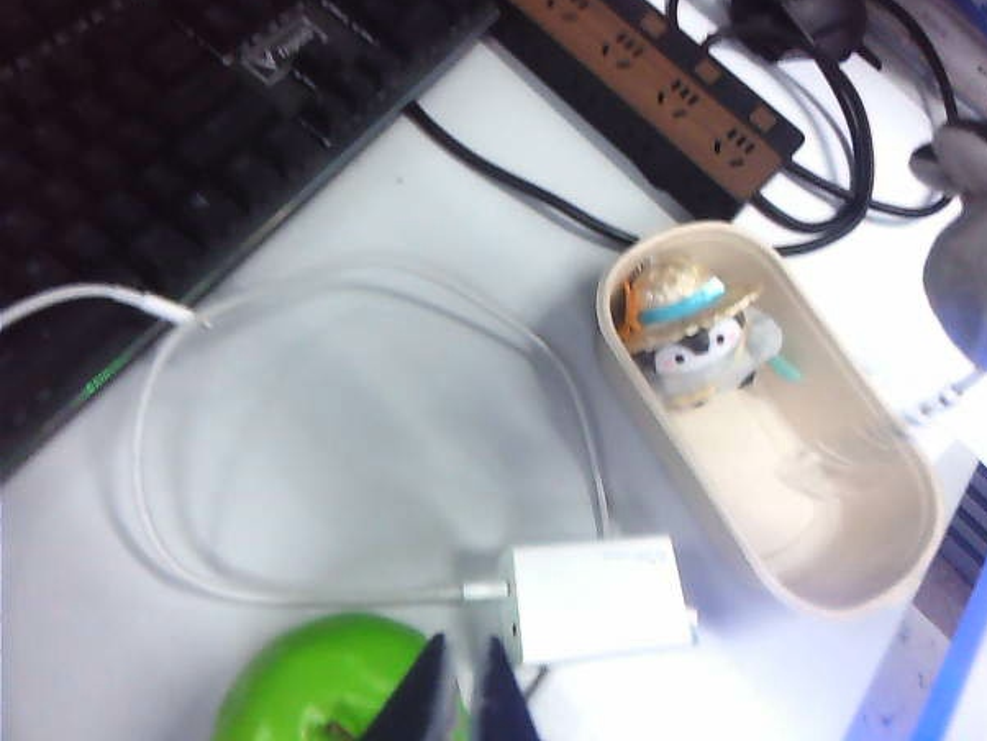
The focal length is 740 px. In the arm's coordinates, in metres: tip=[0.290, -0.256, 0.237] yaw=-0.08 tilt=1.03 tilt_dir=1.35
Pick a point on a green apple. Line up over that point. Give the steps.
Green apple: at (318, 684)
Where the gripper would land: (372, 724)
Offset right in the picture ≈ -0.020 m
Offset up in the picture ≈ 0.006 m
Picture right, in the arm's axes = (cos(yaw), sin(yaw)) = (cos(-0.08), sin(-0.08)) = (0.997, -0.080)
Picture up, in the arm's axes = (-sin(yaw), cos(yaw)) = (0.080, 0.997)
Move = offset right × picture right + offset up × picture up = -0.020 × (0.997, -0.080) + 0.006 × (0.080, 0.997) = (-0.019, 0.008) m
Target = tip + move = (0.290, -0.256) + (-0.019, 0.008) = (0.271, -0.248) m
Distance to move = √((-0.019)² + 0.008²) = 0.021 m
Lined up before the move (within 0.02 m)? 0.021 ≥ 0.02, so no
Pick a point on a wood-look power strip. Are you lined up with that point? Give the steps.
Wood-look power strip: at (700, 135)
Where the gripper would land: (372, 724)
Offset right in the picture ≈ 0.137 m
Offset up in the picture ≈ 0.294 m
Picture right, in the arm's axes = (cos(yaw), sin(yaw)) = (cos(-0.08), sin(-0.08)) = (0.997, -0.080)
Picture up, in the arm's axes = (-sin(yaw), cos(yaw)) = (0.080, 0.997)
Move = offset right × picture right + offset up × picture up = 0.137 × (0.997, -0.080) + 0.294 × (0.080, 0.997) = (0.160, 0.282) m
Target = tip + move = (0.290, -0.256) + (0.160, 0.282) = (0.450, 0.026) m
Distance to move = √(0.160² + 0.282²) = 0.324 m
Lined up (within 0.02 m)? 0.324 ≥ 0.02, so no
